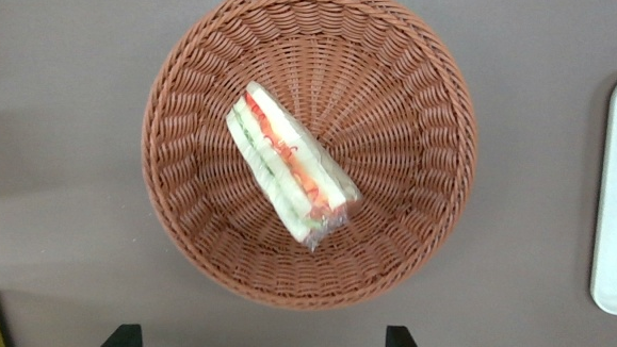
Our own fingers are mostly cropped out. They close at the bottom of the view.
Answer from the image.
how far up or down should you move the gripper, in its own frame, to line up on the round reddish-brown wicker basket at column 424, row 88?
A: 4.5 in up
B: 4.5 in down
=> A
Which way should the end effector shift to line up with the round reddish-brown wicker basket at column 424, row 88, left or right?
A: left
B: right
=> B
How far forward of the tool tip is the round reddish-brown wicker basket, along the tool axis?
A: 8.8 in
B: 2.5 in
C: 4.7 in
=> A
